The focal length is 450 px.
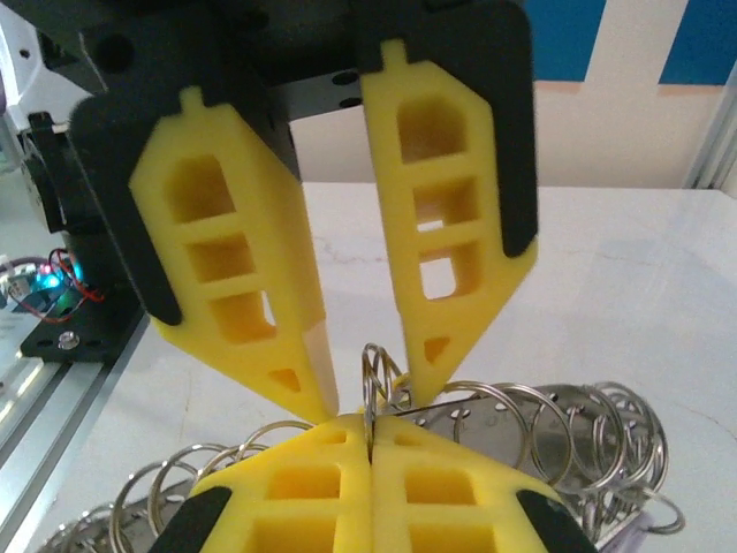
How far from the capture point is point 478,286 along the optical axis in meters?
0.08

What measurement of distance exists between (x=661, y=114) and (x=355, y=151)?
452 mm

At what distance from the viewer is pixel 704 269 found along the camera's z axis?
1.527 feet

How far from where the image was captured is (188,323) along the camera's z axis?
0.08 metres

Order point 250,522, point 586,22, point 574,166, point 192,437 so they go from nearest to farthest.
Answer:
point 250,522
point 192,437
point 586,22
point 574,166

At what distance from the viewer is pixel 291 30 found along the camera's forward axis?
84mm

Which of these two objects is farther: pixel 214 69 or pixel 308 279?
pixel 308 279

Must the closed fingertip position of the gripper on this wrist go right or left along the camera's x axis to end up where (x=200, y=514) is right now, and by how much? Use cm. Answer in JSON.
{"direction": "left", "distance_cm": 2.3}

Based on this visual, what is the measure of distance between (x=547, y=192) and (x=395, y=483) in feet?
2.04

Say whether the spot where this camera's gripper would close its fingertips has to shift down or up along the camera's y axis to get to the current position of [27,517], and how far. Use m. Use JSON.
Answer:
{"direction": "down", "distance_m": 0.094}

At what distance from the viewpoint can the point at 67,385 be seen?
314 mm

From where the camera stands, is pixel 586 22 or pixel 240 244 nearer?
pixel 240 244

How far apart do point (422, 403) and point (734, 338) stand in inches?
16.26

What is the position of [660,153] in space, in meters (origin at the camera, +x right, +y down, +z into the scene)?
(0.453, -0.189, 0.690)

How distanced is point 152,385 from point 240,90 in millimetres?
289

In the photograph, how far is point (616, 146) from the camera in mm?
681

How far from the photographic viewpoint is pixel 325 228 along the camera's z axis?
0.51 metres

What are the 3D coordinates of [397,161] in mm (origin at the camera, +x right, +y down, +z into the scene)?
(5, -18, 72)

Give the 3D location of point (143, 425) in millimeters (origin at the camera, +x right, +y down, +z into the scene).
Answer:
(-142, 95, 286)

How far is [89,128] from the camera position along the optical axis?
7.0 centimetres

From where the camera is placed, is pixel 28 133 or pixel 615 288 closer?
pixel 28 133

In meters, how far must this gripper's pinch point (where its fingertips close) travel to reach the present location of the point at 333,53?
0.08

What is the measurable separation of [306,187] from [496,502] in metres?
0.57

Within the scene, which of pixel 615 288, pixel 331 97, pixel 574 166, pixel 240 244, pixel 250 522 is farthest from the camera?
pixel 574 166

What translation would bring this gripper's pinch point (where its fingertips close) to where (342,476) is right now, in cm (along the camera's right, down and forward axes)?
(-0.5, -0.3, -2.6)

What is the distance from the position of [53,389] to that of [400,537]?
1.120ft

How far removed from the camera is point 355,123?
0.64 metres
